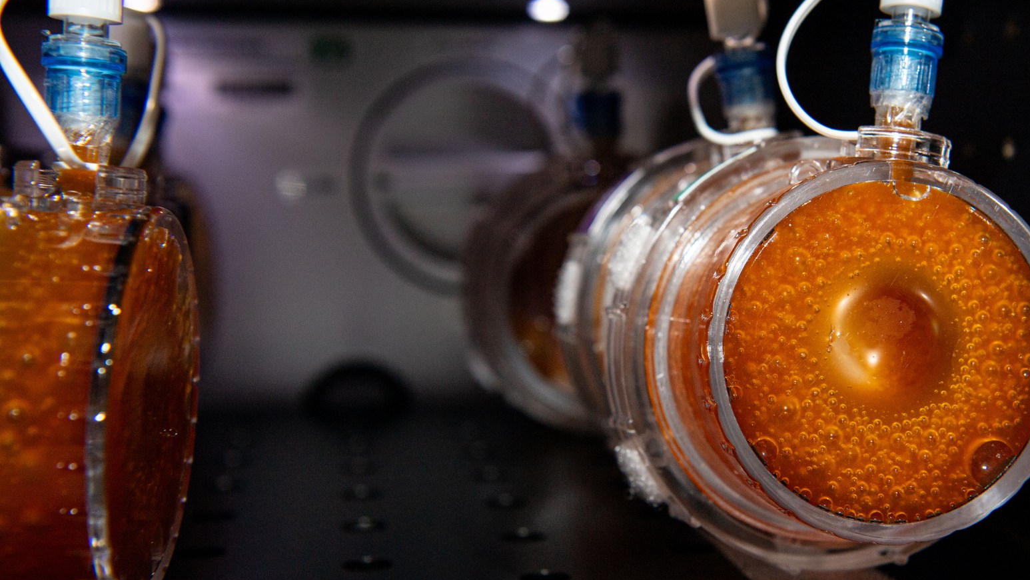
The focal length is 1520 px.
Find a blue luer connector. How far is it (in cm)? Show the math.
Location: (83, 81)
Opposite edges: (79, 25), (90, 144)
Apparent size = √((90 - 79)² + (144 - 25)²) = 120 px
True size ≈ 1.9 cm
Depth = focal length × true size / apparent size = 1520 × 1.9 / 120 = 24.1 cm
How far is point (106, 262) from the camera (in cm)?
22.4
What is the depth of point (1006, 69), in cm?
29.7
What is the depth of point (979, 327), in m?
0.234
